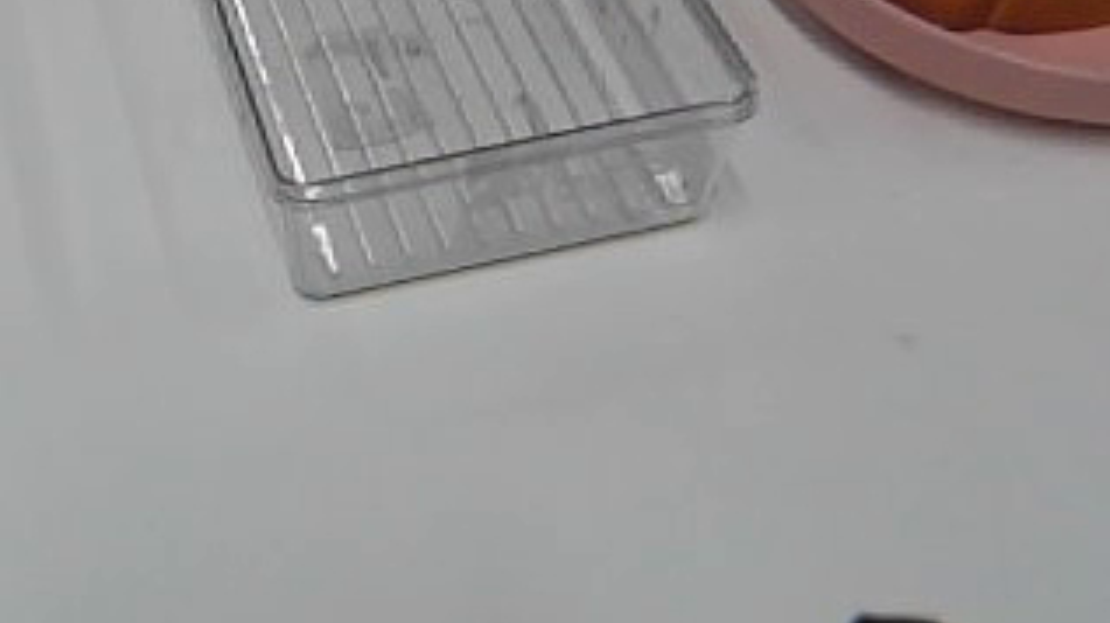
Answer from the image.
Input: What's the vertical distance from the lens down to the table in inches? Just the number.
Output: 14.1
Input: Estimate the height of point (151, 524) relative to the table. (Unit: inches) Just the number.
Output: 0.0
